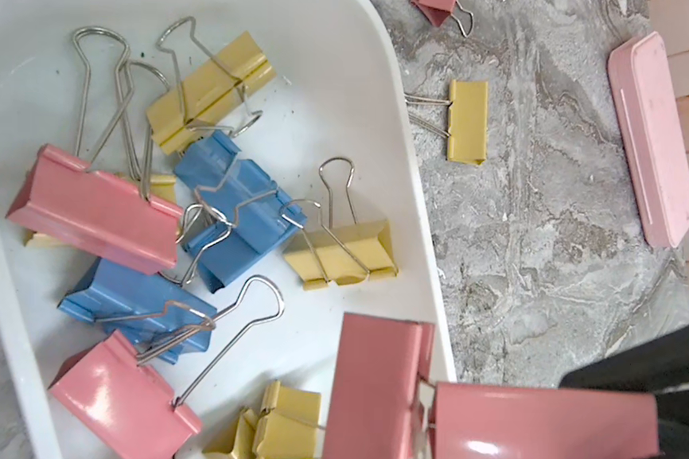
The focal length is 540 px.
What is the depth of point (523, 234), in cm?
41.2
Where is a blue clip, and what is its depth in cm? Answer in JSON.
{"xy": [115, 291], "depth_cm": 19.3}
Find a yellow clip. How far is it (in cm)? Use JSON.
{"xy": [206, 95], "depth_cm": 20.8}
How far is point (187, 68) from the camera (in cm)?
23.4
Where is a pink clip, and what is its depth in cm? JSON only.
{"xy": [79, 205], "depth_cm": 18.0}
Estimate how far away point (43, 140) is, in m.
0.199
